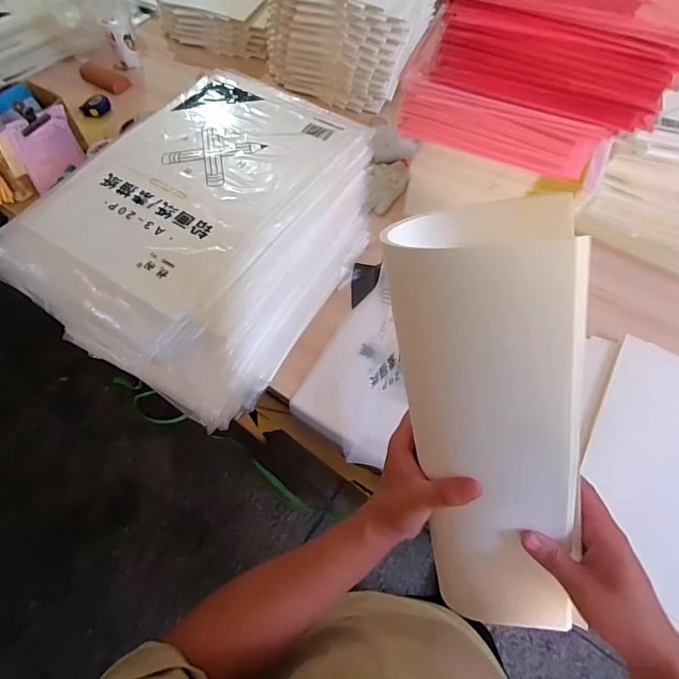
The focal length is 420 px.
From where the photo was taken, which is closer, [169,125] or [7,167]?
[169,125]

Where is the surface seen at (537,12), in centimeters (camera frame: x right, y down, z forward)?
(25.2, -41.9, 51.6)

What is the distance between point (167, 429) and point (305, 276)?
3.266 ft

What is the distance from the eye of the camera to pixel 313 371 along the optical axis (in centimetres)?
77.2

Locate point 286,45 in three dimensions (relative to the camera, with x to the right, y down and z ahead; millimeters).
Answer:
(-141, -774, 1053)

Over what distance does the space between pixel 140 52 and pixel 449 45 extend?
110.4cm

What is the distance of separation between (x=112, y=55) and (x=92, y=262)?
1001 millimetres

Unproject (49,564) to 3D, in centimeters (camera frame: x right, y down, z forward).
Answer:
(-86.7, 66.4, 129.7)

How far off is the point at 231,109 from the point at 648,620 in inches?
30.84

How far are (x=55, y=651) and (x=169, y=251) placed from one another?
1332mm

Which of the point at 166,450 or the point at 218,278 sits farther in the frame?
the point at 166,450

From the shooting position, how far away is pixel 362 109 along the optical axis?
1.106 m

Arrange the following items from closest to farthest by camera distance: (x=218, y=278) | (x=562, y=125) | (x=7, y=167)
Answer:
(x=218, y=278) < (x=562, y=125) < (x=7, y=167)

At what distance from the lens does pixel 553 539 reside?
376 mm

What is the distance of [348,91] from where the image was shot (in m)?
1.084

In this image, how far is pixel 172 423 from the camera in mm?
1448

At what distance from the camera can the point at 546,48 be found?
0.542m

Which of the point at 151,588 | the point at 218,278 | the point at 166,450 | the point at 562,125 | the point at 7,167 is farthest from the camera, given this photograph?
the point at 166,450

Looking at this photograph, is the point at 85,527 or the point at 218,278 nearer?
the point at 218,278

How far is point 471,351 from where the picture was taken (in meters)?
0.323

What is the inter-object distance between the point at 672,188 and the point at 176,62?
1300 millimetres

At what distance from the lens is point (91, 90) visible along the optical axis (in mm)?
1118

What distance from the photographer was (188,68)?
118.7cm
